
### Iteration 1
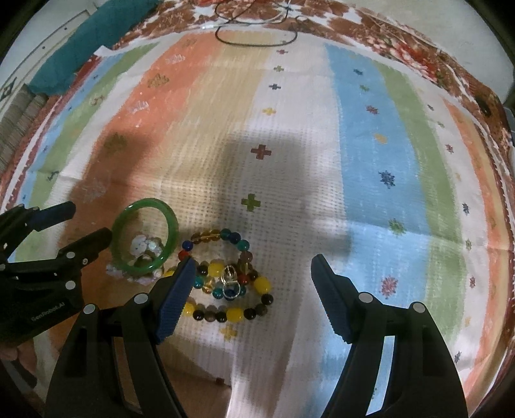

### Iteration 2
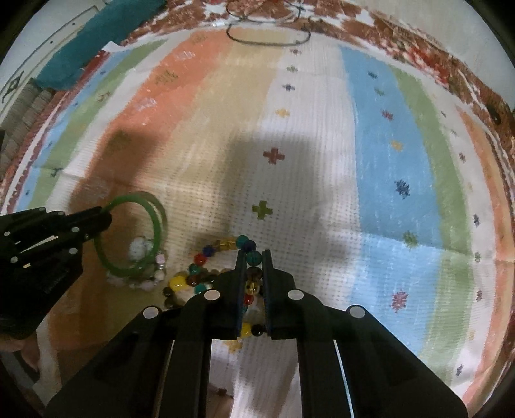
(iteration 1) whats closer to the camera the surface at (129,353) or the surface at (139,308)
The closer one is the surface at (129,353).
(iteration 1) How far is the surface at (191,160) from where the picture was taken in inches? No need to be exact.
Its depth is about 7 inches.
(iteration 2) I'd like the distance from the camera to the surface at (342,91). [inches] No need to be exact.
The camera is 9 inches from the surface at (342,91).
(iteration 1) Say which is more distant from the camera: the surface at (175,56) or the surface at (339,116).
The surface at (175,56), it's more distant.
